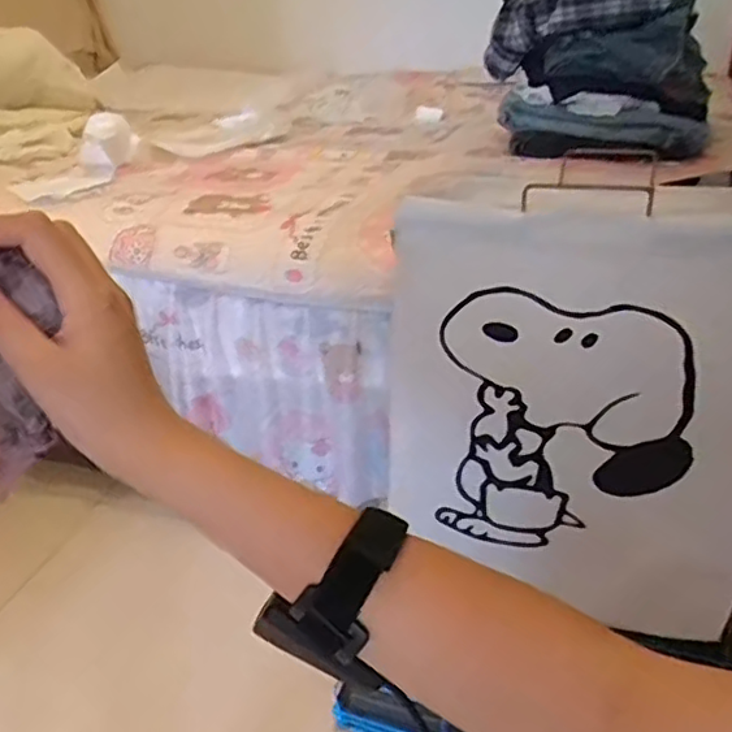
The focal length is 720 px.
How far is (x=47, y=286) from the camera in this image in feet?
1.060

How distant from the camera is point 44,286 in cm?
32.3

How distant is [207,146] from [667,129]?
2.687 ft

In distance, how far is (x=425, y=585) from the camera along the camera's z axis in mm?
323

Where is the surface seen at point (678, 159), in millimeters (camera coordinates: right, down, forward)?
(476, -317, 1139)

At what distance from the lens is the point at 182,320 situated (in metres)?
1.033

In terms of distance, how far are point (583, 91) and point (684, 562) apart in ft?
2.319

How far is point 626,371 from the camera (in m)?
0.684

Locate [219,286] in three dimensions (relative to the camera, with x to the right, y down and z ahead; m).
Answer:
(-0.204, -0.110, 0.986)

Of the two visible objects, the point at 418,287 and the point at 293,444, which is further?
the point at 293,444

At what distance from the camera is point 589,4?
1.100 m

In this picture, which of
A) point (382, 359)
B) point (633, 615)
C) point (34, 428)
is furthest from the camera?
point (382, 359)

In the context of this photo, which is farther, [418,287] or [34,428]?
[418,287]

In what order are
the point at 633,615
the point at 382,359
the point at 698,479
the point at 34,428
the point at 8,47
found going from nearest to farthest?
the point at 34,428 → the point at 698,479 → the point at 633,615 → the point at 382,359 → the point at 8,47

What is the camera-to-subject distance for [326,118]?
155.2cm

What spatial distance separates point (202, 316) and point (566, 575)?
584 millimetres

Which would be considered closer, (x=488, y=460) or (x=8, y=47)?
(x=488, y=460)

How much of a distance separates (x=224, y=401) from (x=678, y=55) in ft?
2.722

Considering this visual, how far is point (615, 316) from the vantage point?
0.666m

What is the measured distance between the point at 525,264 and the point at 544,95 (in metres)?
0.587

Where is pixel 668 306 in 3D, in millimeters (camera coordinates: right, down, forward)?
(261, -52, 642)

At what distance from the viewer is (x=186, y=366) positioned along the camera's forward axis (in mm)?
1064

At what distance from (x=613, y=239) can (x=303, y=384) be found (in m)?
0.514
